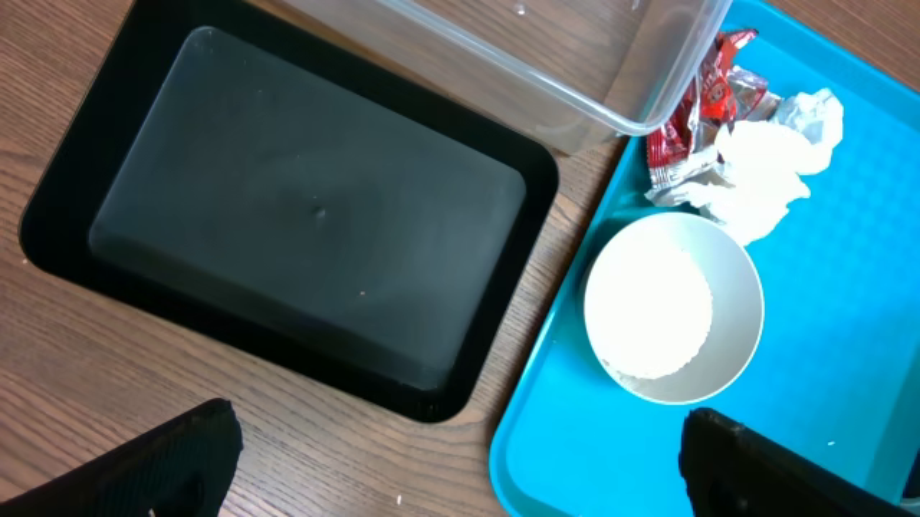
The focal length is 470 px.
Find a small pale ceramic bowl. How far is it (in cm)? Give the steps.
Location: (676, 231)
Opposite edges: (602, 249), (743, 367)
Apparent span = sqrt((743 - 602)^2 + (367 - 249)^2) = 184 px
True span ≈ 11.6 cm
Distance from the camera = focal length * true span / apparent span = 470 * 11.6 / 184 = 29.6 cm
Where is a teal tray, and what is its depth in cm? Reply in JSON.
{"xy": [825, 392], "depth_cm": 35.4}
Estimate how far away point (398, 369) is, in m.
0.314
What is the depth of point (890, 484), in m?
0.350
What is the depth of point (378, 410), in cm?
31.5
